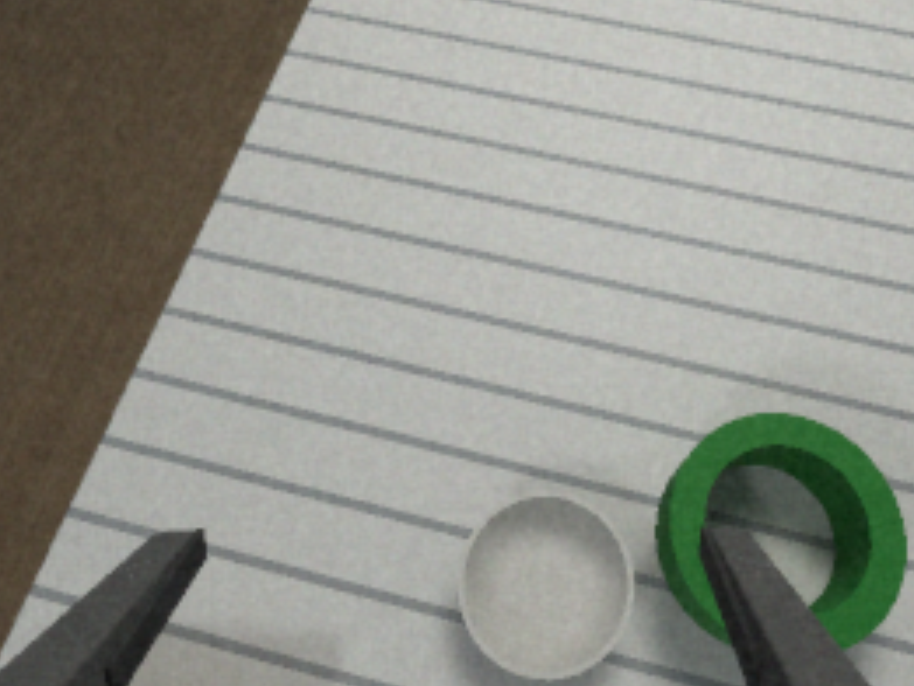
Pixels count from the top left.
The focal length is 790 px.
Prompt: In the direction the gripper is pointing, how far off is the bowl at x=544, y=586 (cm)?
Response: The bowl at x=544, y=586 lies ahead of the gripper tips, along the gripper axis, by 22.8 cm.

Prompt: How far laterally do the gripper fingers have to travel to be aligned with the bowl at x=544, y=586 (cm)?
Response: Measured left/right from the fingertips, the bowl at x=544, y=586 sits 2.3 cm to the right.

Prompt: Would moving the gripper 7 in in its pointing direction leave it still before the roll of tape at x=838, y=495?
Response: yes

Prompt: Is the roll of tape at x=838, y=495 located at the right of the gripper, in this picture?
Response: yes

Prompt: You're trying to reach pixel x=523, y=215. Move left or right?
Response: The side of the gripper that pixel x=523, y=215 is on is the right.

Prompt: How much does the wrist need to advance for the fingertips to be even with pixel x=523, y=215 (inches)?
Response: The axial distance from the jaws to pixel x=523, y=215 is 14.5 in.

